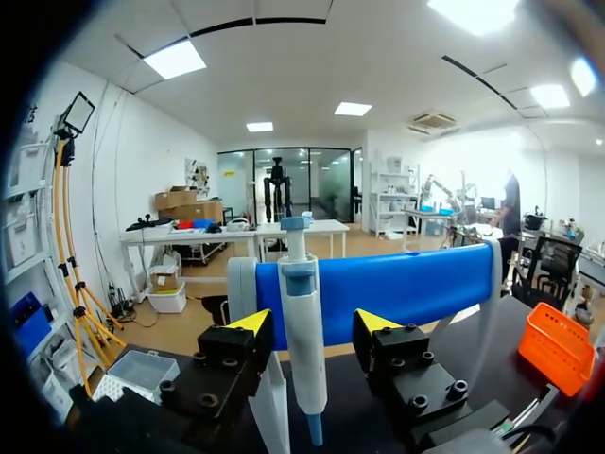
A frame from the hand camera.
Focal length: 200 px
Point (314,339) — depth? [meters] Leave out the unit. 0.11
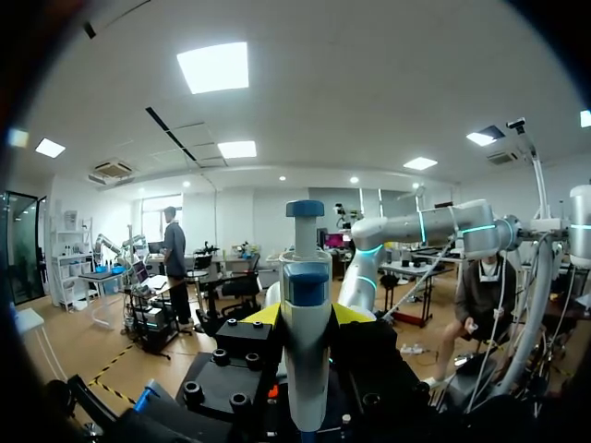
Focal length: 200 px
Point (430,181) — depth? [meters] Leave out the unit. 4.69
